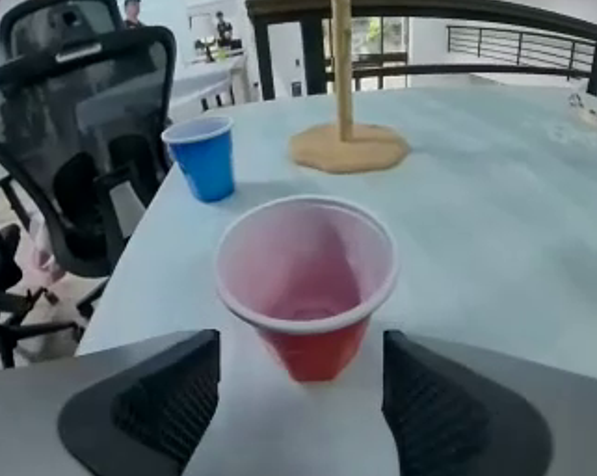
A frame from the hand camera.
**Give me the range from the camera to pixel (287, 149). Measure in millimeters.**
384 mm

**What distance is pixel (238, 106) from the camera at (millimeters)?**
619 mm

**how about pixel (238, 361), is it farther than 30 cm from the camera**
Nope

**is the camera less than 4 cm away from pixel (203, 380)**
Nope

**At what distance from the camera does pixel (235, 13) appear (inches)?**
151 in

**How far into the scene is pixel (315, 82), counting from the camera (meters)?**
0.77 m

